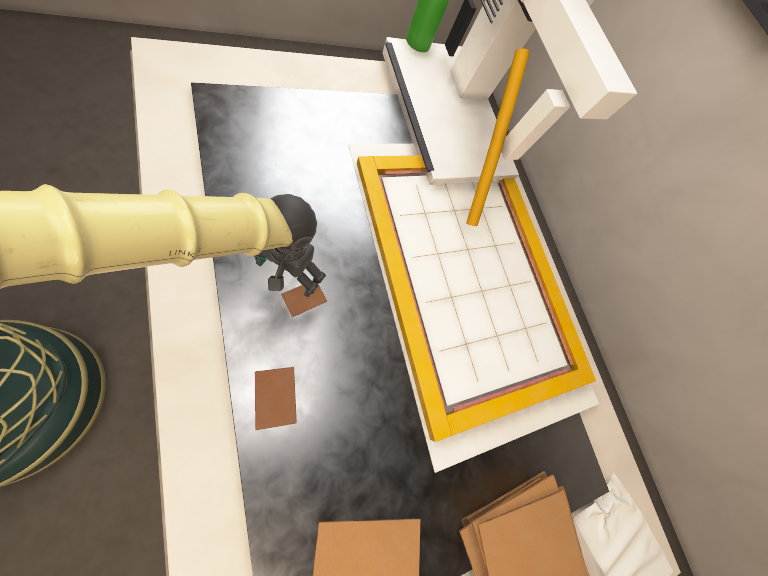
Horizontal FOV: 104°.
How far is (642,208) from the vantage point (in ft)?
5.445

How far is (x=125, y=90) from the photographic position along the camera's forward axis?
163.7 centimetres

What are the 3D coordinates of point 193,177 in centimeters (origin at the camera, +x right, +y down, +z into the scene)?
(-52.4, -30.4, 83.3)

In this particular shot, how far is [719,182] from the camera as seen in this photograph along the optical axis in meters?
1.367

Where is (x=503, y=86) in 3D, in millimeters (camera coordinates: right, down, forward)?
(947, -1597, 2402)

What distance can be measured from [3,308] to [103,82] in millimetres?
1244

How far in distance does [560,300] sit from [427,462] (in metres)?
0.667

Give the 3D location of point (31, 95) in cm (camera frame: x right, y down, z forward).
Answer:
(-173.9, -95.0, 149.5)

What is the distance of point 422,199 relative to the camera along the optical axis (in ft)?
3.263

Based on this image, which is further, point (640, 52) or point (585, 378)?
point (640, 52)

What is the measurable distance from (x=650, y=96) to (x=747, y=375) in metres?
1.420

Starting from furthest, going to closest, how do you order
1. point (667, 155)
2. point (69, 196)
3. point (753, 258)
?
point (667, 155) > point (753, 258) > point (69, 196)

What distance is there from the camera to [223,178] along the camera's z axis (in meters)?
0.844

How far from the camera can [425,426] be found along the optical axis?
2.595ft

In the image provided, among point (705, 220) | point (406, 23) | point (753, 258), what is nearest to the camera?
point (753, 258)

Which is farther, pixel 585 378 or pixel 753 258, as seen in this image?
pixel 753 258

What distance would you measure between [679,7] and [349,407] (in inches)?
88.39

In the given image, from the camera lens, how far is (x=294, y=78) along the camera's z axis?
1.033 meters

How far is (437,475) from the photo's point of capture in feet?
2.516

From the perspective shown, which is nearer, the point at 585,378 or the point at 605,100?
the point at 605,100

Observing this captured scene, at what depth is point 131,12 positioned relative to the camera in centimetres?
172.2

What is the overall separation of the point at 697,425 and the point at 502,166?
1748 mm

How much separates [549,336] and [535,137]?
1.947 feet
